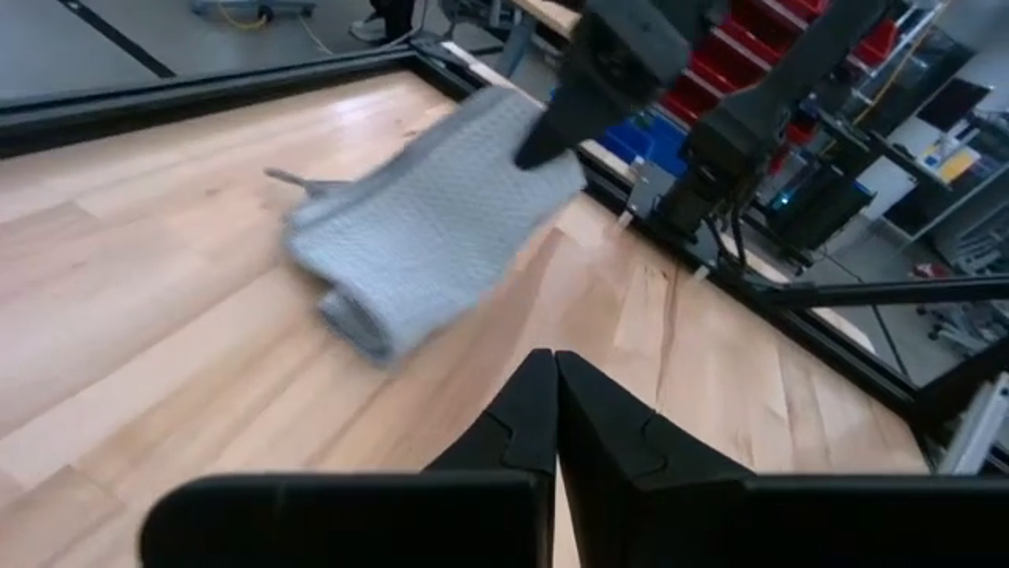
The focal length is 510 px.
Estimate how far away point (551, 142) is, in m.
0.324
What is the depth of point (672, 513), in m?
0.046
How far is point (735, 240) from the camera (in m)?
0.577
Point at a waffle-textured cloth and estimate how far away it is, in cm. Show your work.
Location: (412, 234)
Edge pixels: (312, 272), (580, 170)
Size in pixels = √((580 − 312)² + (272 − 170)²) = 287 px
Physical size ≈ 18.2 cm
Depth = focal length × physical size ÷ size in pixels = 510 × 18.2 ÷ 287 = 32.3 cm
